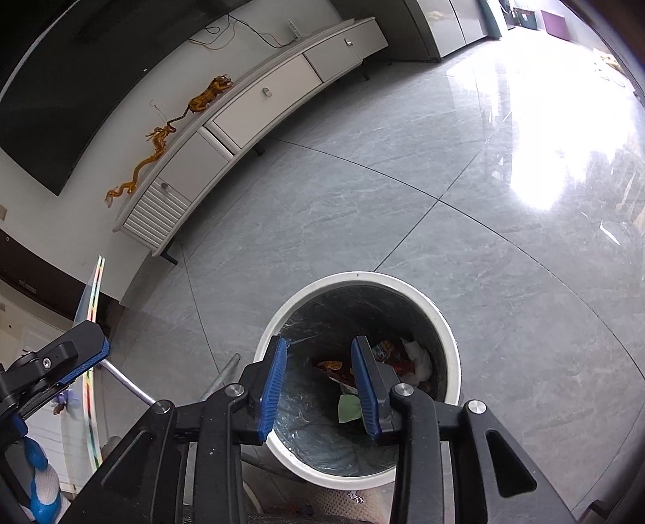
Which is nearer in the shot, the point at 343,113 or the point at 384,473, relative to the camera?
the point at 384,473

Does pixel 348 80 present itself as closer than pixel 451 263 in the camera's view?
No

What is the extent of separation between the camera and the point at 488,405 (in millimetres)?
342

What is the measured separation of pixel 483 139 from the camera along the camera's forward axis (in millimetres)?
579

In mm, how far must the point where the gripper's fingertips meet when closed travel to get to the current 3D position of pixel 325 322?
219

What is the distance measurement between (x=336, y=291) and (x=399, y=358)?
0.570 ft

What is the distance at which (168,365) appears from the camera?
2.809 ft

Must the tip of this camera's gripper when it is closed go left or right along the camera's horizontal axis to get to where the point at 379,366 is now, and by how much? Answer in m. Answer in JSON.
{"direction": "right", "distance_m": 0.026}

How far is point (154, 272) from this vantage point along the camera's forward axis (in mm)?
1319

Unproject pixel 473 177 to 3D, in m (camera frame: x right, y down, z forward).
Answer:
(0.433, -0.288, 0.552)

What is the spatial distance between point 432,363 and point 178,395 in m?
0.874

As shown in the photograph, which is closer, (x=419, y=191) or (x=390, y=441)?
(x=390, y=441)

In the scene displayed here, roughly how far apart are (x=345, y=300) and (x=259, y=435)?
0.872 ft

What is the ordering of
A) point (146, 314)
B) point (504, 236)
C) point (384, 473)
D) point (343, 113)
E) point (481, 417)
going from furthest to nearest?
point (146, 314) → point (343, 113) → point (504, 236) → point (384, 473) → point (481, 417)

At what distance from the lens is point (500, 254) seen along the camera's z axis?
1.469ft

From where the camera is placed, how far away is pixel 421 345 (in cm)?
33.9

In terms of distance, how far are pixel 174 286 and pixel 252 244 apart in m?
0.540

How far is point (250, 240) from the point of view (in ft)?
2.914

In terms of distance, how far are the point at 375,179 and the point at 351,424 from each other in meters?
0.675

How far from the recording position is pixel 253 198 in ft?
3.322

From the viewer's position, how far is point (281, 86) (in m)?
0.912

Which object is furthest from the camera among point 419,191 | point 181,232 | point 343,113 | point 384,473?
point 181,232

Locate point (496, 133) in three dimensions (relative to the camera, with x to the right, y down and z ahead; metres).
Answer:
(0.599, -0.495, 0.560)

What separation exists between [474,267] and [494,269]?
1.85 inches

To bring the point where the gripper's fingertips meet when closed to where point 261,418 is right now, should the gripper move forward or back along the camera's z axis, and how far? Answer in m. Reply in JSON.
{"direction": "back", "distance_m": 0.060}

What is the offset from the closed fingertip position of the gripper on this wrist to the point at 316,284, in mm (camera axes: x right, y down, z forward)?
(-4, -32, 184)

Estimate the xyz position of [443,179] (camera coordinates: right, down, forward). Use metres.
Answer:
(0.354, -0.290, 0.600)
